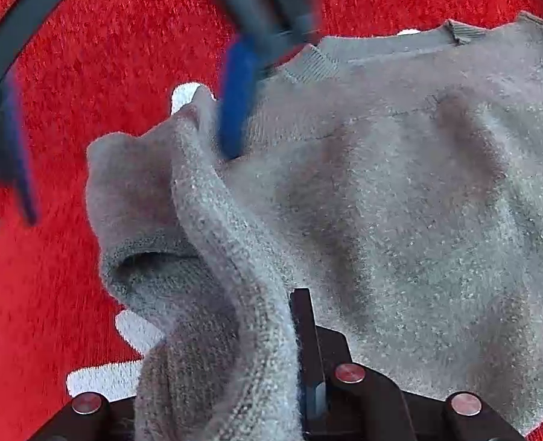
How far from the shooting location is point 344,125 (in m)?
0.218

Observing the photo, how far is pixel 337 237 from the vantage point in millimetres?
173

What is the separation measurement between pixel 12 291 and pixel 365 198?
285 millimetres

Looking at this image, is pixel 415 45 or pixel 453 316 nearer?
pixel 453 316

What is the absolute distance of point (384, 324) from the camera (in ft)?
0.488

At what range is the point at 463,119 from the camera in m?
0.192

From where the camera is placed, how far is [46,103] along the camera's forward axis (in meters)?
0.272

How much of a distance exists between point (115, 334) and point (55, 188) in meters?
0.179

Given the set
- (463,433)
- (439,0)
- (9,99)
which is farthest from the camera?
(439,0)

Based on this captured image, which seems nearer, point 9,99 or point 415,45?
point 9,99

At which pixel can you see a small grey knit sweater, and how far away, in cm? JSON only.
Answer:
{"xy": [455, 215], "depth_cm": 16.2}

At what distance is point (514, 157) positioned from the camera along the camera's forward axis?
0.168m

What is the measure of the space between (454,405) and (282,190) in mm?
150

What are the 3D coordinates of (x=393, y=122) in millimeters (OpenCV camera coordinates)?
(73, -59, 210)

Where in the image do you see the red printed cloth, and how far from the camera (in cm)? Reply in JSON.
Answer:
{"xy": [92, 33], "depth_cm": 24.8}

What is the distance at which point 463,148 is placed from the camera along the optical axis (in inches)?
7.19

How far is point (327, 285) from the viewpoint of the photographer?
164 mm

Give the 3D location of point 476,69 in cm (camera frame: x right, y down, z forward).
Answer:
(15.3, -11.1, 23.0)

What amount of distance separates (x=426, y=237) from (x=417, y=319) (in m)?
0.039
